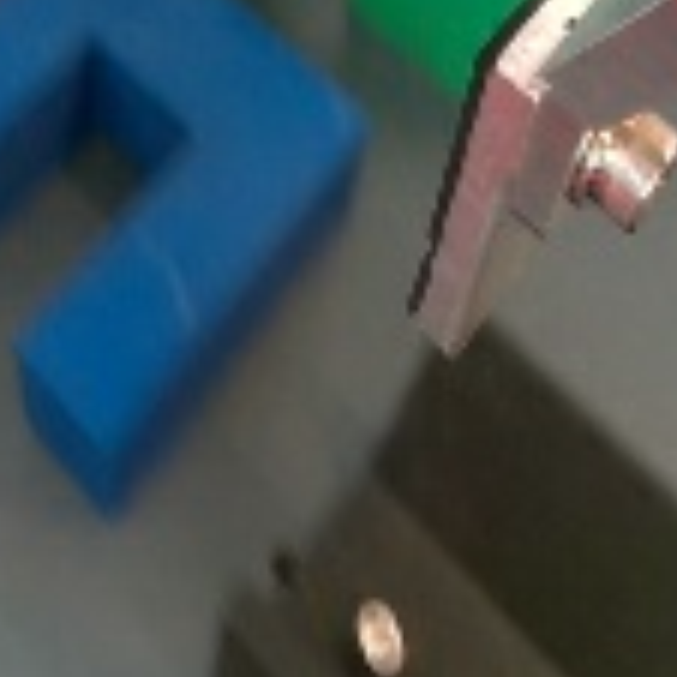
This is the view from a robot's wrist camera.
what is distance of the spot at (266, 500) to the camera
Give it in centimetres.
23.6
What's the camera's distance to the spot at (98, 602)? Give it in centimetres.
21.8
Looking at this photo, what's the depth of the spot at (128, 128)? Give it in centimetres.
26.1
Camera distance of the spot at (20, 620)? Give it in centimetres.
21.2
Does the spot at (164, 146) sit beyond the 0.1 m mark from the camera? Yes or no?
Yes.
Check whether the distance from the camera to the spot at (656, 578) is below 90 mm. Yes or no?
No.
